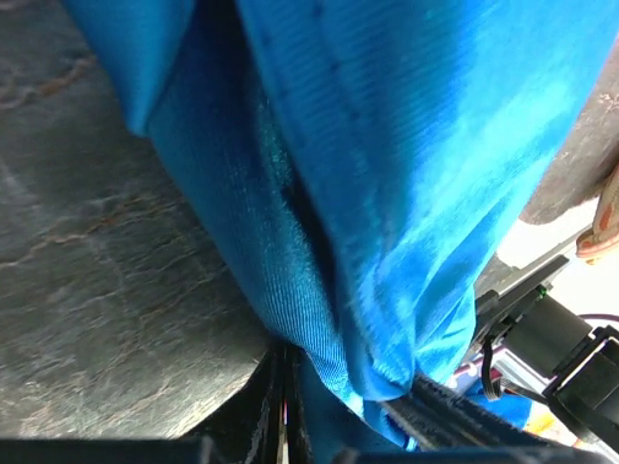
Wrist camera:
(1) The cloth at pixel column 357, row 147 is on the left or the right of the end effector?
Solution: right
